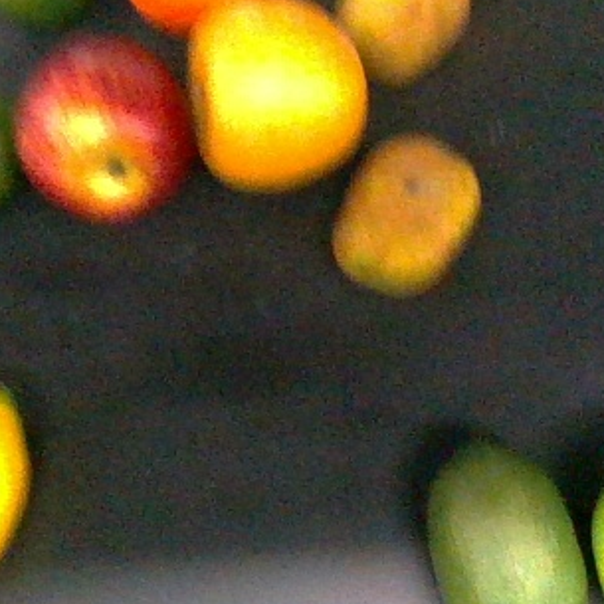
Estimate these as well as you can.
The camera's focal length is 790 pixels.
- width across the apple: 70 mm
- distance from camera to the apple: 307 mm
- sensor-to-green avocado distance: 253 mm
